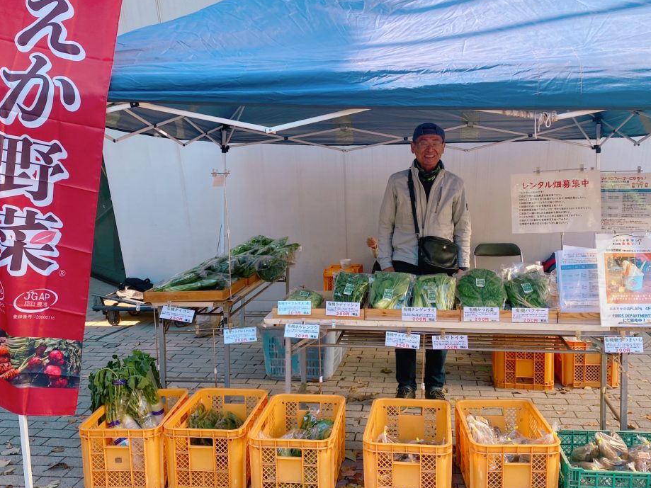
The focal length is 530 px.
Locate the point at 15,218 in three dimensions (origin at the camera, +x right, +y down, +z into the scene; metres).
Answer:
(-1.61, -0.13, 2.83)

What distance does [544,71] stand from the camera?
112 inches

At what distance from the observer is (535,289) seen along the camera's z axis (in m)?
3.48

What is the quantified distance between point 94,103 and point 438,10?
2.25 meters

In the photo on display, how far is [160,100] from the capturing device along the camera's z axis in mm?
3022

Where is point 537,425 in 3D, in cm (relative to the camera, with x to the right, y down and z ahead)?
(125, 107, 310)

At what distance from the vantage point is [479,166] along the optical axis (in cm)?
658

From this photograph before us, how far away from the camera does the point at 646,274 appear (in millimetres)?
3187

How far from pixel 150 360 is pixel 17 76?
194 centimetres

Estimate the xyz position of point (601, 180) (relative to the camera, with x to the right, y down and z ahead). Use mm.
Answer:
(2032, -465, 3836)

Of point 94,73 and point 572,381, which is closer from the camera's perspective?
point 94,73

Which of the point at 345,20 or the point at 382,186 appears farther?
the point at 382,186

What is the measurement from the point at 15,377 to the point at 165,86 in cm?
176

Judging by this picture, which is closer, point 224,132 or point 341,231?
point 224,132

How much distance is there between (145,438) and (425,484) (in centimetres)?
161

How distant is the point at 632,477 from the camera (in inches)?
109

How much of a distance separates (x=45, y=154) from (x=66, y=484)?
2.03 m

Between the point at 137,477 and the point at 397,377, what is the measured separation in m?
2.13

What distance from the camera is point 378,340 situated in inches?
166

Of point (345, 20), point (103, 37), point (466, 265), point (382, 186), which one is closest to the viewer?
point (103, 37)

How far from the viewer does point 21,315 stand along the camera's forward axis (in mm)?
2848

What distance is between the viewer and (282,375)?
515 centimetres

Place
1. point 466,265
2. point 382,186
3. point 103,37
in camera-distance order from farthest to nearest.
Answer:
point 382,186 → point 466,265 → point 103,37
